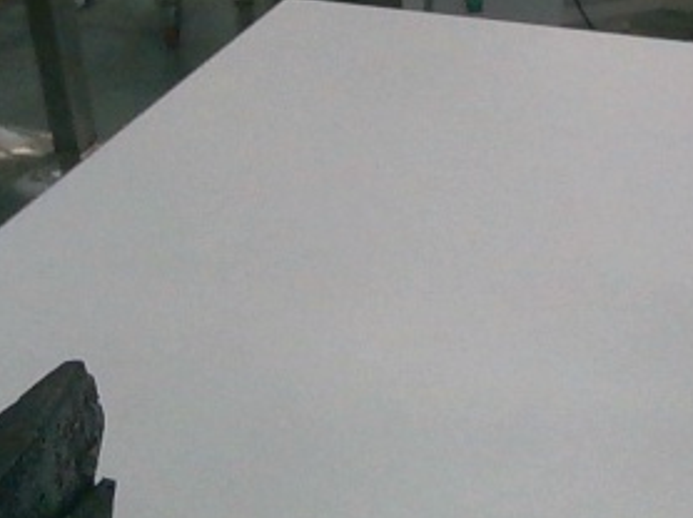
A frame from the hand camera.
please estimate depth for point (614,230)
Roughly is fine. Around 60cm.
Which would the camera see as farther away: point (467,170) or point (430,399)? The farther one is point (467,170).
Give the depth of the white table at pixel (492,302) relative to the camera. Roughly is fine. The camera is 54cm from the white table at pixel (492,302).
Point (614,230) is how far from the white table at pixel (492,302)? Roughly is fine. Approximately 11cm.
Guess how far point (262,404) is from the lens. Roughly is fine. Maybe 49cm.
Of point (537,150) and point (245,372), which has the smaller depth? Point (245,372) is the nearer one.
depth of point (285,379)
Roughly is fine. Estimated at 50cm.
